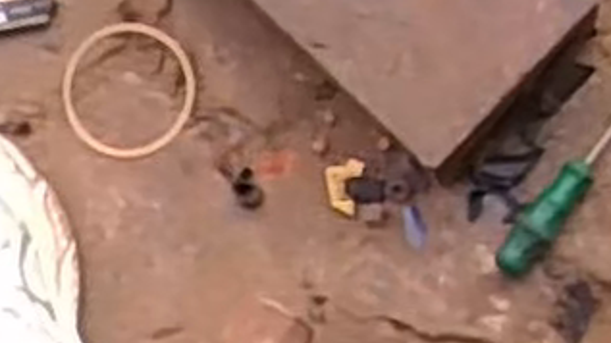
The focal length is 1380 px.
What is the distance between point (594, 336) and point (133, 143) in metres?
0.263

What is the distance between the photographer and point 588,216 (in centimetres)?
68.5

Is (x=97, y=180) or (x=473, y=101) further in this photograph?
(x=97, y=180)

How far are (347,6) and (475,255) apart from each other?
14.3cm

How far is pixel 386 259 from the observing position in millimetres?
706

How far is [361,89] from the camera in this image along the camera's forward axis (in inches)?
25.97

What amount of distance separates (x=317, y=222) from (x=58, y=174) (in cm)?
14.5

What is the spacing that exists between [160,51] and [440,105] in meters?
0.175

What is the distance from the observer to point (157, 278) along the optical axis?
2.406 ft

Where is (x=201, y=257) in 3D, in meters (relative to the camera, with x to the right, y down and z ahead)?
(-0.055, 0.045, 0.729)

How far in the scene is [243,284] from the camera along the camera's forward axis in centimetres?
72.1

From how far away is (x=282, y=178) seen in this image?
721 mm

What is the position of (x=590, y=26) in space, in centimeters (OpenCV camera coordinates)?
(14.0, -7.1, 67.2)

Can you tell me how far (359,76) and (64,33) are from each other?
185 mm

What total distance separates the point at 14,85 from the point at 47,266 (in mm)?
110

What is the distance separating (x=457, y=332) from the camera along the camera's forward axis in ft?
2.285

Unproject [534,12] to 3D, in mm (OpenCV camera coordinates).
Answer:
(107, -74, 641)

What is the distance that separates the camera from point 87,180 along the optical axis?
748 millimetres

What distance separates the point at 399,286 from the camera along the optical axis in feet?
2.318

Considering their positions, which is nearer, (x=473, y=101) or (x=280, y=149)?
(x=473, y=101)
